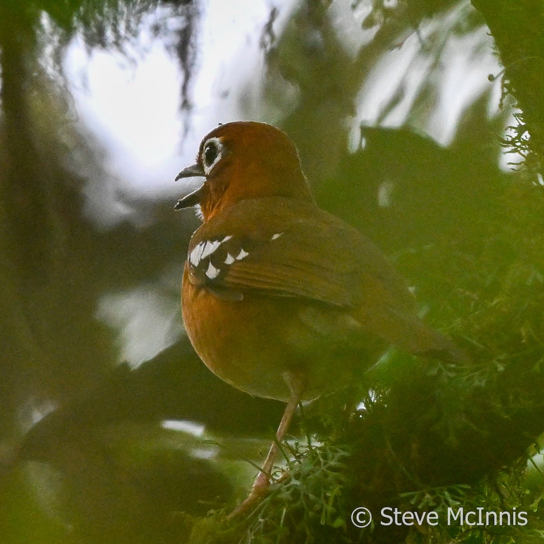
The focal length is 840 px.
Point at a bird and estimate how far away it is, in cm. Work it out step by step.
Pixel: (286, 282)
Endpoints: (210, 132), (340, 385)
Size in the image = √((340 - 210)² + (385 - 132)²) = 284 px
Actual size ≈ 10.3 cm
Depth = focal length · actual size / size in the image = 840 · 10.3 / 284 = 30.5 cm
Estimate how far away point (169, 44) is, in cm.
41.3
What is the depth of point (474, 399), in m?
0.250
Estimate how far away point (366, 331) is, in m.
0.275
